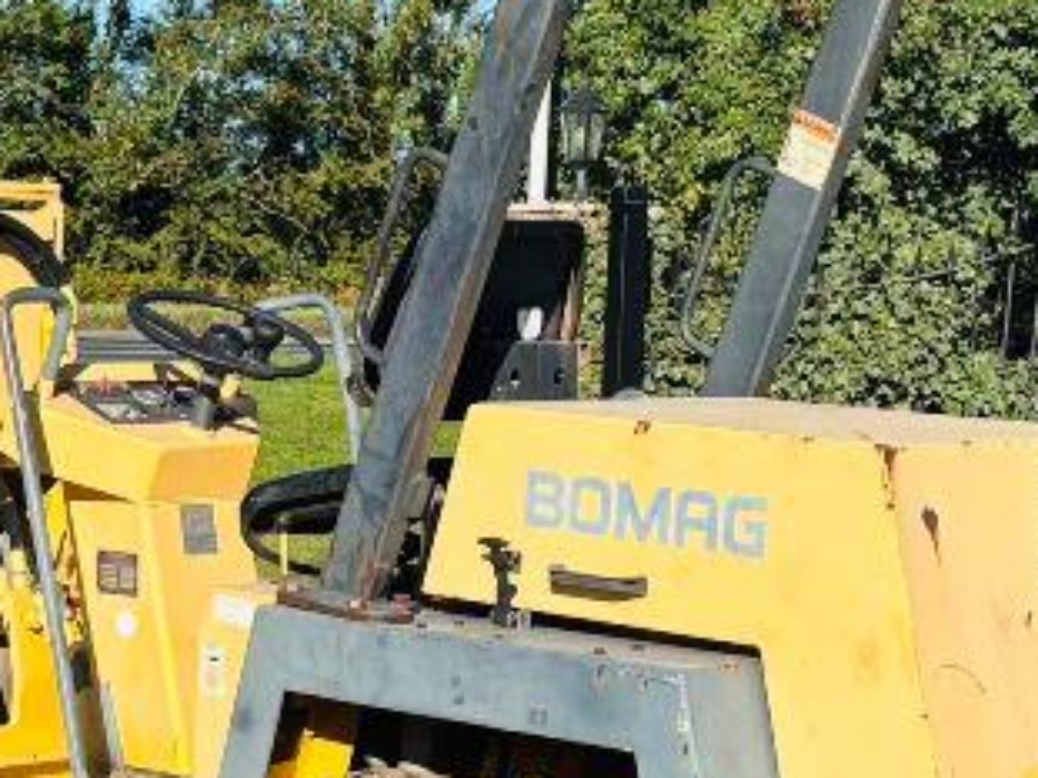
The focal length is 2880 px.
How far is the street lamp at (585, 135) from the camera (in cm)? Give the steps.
Endpoints: (580, 86), (580, 197)
Actual size: about 34.4 cm
Size in pixels = 197 - 86 = 111 px
Distance = focal length * actual size / size in pixels = 2880 * 34.4 / 111 = 892.5 cm
